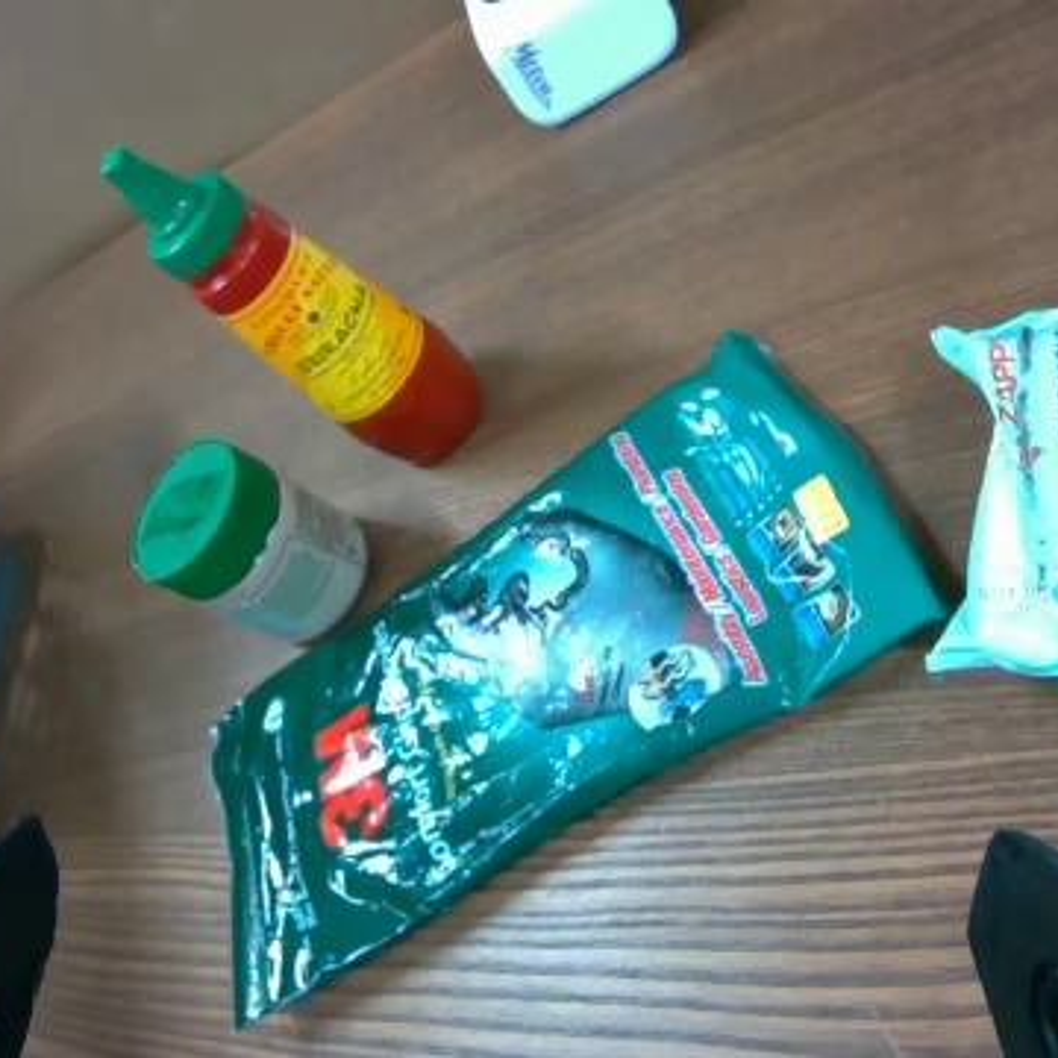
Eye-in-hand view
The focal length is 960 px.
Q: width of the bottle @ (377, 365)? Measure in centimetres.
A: 4.6 cm
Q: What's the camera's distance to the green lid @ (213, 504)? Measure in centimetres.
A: 38.2 cm
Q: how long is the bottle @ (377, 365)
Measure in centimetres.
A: 17.9 cm
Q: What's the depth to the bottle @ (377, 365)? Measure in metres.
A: 0.390 m
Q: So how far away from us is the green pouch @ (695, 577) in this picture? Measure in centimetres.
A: 32.0 cm
